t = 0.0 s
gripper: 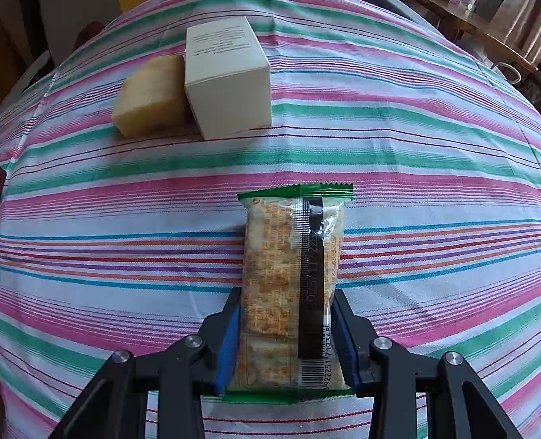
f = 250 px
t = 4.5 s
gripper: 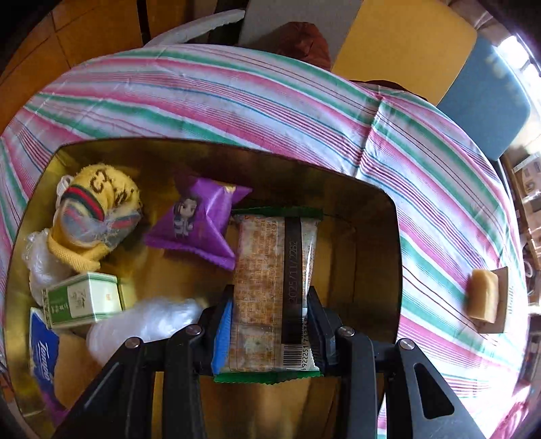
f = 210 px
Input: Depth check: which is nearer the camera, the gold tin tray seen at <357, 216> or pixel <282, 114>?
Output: gold tin tray seen at <357, 216>
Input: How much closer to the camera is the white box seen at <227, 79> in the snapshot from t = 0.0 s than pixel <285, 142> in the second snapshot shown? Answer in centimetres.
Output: 5.8
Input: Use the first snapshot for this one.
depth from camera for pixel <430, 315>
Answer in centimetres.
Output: 11.0
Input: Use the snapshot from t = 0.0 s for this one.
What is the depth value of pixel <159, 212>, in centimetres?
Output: 14.0
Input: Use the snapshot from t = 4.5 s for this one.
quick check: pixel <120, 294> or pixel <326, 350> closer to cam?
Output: pixel <326, 350>
